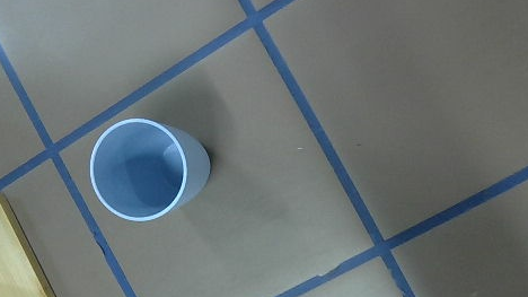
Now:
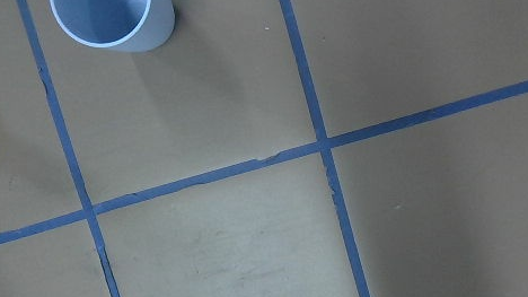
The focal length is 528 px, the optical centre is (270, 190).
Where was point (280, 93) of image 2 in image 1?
[326, 206]
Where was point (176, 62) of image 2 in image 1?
[219, 199]
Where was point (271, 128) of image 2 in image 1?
[325, 242]
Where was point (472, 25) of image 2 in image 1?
[504, 99]
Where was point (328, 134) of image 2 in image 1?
[385, 237]
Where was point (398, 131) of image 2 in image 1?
[455, 219]
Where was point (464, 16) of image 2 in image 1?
[493, 92]
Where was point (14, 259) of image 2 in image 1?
out of view
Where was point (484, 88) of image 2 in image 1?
out of view
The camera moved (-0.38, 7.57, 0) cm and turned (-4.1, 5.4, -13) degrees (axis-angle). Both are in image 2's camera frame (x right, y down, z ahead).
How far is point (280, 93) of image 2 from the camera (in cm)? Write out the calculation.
In image 1: (326, 206)
Lens distortion: small
Without the rotation = (326, 206) rotated by (4.1, -5.4, 13) degrees = (276, 175)
Disparity in y = 175 - 93 = 82 px
Pixels from centre = 175 - 190 = -15 px
Depth = (focal length × move down - pixels from centre × move ahead) / disparity = (528 × 7.57 - (-15) × 0) / 82 = (3996.96 - 0) / 82 = 3996.96 / 82 = 48.7 cm
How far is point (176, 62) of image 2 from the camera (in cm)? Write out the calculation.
In image 1: (219, 199)
Lens distortion: small
Without the rotation = (219, 199) rotated by (4.1, -5.4, 13) degrees = (172, 144)
Disparity in y = 144 - 62 = 82 px
Pixels from centre = 144 - 190 = -46 px
Depth = (focal length × move down - pixels from centre × move ahead) / disparity = (528 × 7.57 - (-46) × 0) / 82 = (3996.96 - 0) / 82 = 3996.96 / 82 = 48.7 cm
